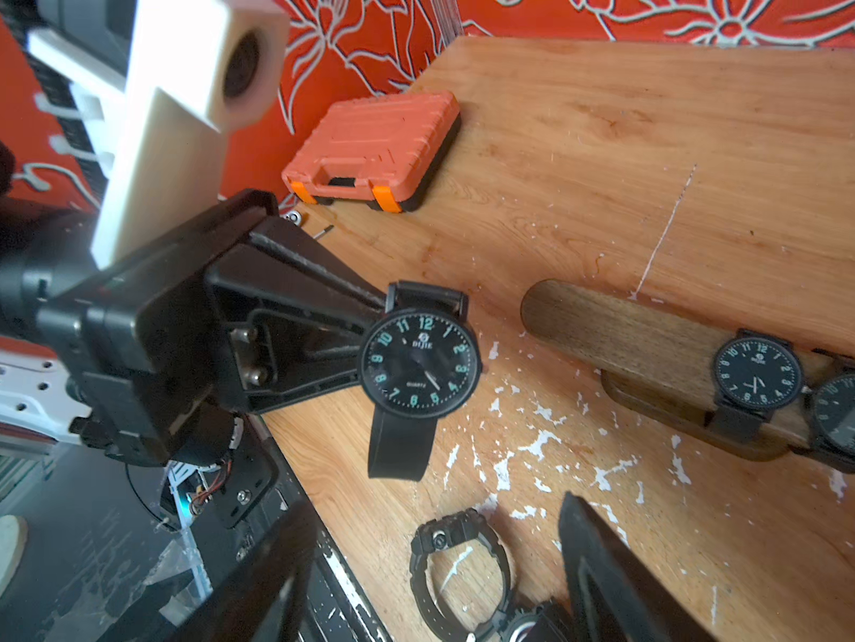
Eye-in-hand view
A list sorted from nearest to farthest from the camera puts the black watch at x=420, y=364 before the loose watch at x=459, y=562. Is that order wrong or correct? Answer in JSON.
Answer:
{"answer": "correct"}
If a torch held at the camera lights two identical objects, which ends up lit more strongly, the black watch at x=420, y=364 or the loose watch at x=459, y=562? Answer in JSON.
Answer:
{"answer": "the black watch"}
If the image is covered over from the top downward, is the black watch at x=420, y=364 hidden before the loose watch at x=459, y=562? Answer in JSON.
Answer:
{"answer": "yes"}
